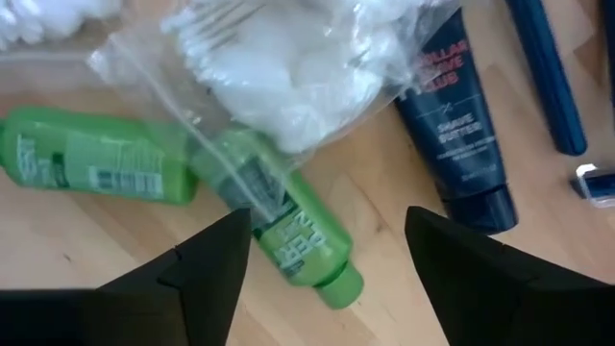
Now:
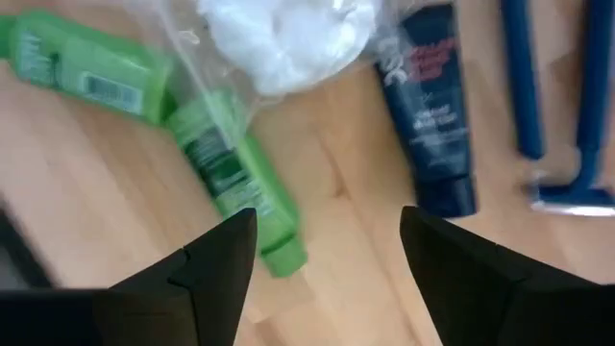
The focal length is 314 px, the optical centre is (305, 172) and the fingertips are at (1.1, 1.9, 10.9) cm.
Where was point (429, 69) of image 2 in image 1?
[443, 78]
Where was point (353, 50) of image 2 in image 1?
[375, 89]
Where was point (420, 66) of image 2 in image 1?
[433, 77]
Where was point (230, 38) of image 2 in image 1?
[242, 103]
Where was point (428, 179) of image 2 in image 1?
[463, 195]
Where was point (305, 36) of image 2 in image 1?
[326, 85]
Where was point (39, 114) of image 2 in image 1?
[47, 214]
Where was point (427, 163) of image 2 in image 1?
[460, 178]
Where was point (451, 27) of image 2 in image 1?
[460, 28]
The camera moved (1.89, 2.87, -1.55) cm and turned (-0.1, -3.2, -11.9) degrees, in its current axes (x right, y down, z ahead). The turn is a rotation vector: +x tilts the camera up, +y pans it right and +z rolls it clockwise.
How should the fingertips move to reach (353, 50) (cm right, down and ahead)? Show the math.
In image 1: (375, 89)
Lens distortion: small
Without the rotation = (375, 89) rotated by (0.1, 3.2, 11.9) degrees = (410, 105)
Shift in x = 410 - 353 = 57 px
Pixels from centre = 410 - 305 = 105 px
Depth = (focal length × move right - pixels from centre × move ahead) / shift = (314 × 1.89 - 105 × (-1.55)) / 57 = (593.46 - (-162.75)) / 57 = 756.21 / 57 = 13.3 cm
Right of the camera = (x - centre x) × depth / focal length = (353 - 305) × 13.3 / 314 = 2.0 cm
Down from the camera = (y - centre y) × depth / focal length = (50 - 172) × 13.3 / 314 = -5.2 cm
Offset = (right, down, depth) - fingertips = (2.0, -5.2, 13.3) - (1.1, 1.9, 10.9) = (0.9, -7.1, 2.4) cm
Between the fingers? no
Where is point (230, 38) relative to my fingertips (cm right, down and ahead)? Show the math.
In image 1: (242, 103)
Lens distortion: small
Without the rotation = (242, 103) rotated by (0.1, 3.2, 11.9) degrees = (275, 93)
Shift in y = 93 - 38 = 55 px
Pixels from centre = 93 - 172 = -79 px
Depth = (focal length × move down - pixels from centre × move ahead) / shift = (314 × 2.87 - (-79) × (-1.55)) / 55 = (901.18 - 122.45) / 55 = 778.73 / 55 = 14.2 cm
Right of the camera = (x - centre x) × depth / focal length = (230 - 305) × 14.2 / 314 = -3.4 cm
Down from the camera = (y - centre y) × depth / focal length = (38 - 172) × 14.2 / 314 = -6.1 cm
Offset = (right, down, depth) - fingertips = (-3.4, -6.1, 14.2) - (1.1, 1.9, 10.9) = (-4.5, -8.0, 3.3) cm
Between the fingers? no
